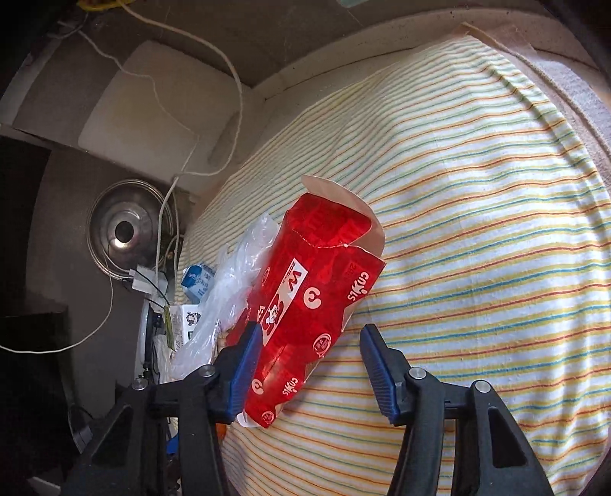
* **depth to pixel (391, 314):** 11 cm
* **closer one (the red carton @ (306, 301), the white board @ (158, 113)):** the red carton
* **shallower of the plastic bag @ (225, 298) and the steel lid @ (124, 229):** the plastic bag
* **further back: pixel (261, 183) or pixel (162, 326):** pixel (162, 326)
* **distance pixel (162, 326) to the red carton @ (306, 301):** 57 cm
* **closer one (pixel (137, 280), pixel (410, 282)):** pixel (410, 282)
* **pixel (314, 294) depth from viewpoint:** 11 cm
